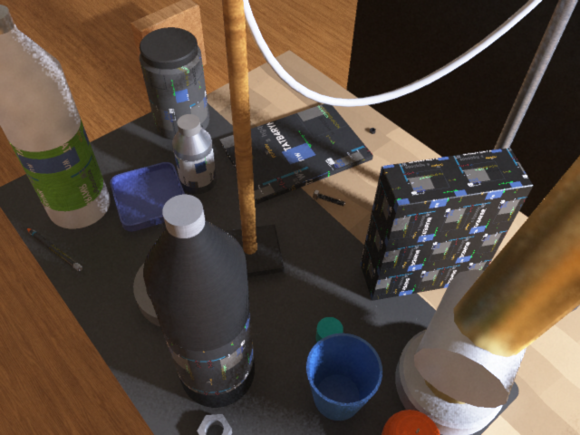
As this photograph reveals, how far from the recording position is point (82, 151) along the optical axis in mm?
710

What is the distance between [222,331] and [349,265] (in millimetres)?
300

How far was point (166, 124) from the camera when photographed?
0.87 m

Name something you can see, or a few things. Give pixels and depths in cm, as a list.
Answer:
- bottle (202, 304): 45.7 cm
- tray (145, 194): 82.8 cm

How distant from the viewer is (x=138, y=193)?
0.83 m

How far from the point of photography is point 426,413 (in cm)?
61.1

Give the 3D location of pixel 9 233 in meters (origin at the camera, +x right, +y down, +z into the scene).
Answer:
(-0.836, 0.047, 1.681)

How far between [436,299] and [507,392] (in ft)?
0.76

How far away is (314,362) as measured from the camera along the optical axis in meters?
0.62

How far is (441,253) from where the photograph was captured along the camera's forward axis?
668mm

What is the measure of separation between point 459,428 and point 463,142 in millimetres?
644

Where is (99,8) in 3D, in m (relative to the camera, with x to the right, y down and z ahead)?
(-0.808, -0.885, 2.389)

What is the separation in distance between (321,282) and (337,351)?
13.3cm

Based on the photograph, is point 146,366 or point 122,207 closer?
point 146,366

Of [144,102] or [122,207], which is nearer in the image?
[122,207]

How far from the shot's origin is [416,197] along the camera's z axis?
580 millimetres

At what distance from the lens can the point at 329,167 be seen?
2.811ft

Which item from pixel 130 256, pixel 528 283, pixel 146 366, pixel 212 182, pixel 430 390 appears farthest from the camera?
pixel 212 182
